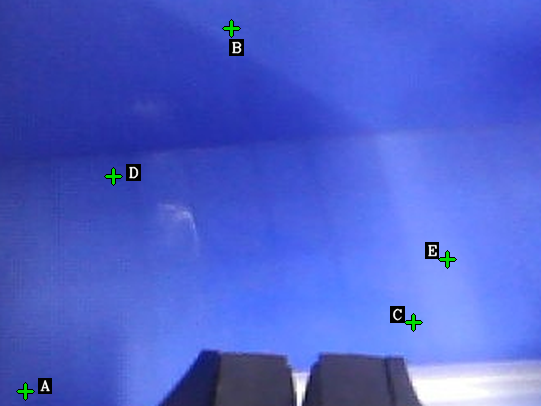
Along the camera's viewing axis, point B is 32.0 centimetres out.
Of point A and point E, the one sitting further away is point E.
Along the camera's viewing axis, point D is 36.9 centimetres out.
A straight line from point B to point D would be 9.3 centimetres long.
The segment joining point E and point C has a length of 3.7 centimetres.
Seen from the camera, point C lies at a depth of 34.8 centimetres.
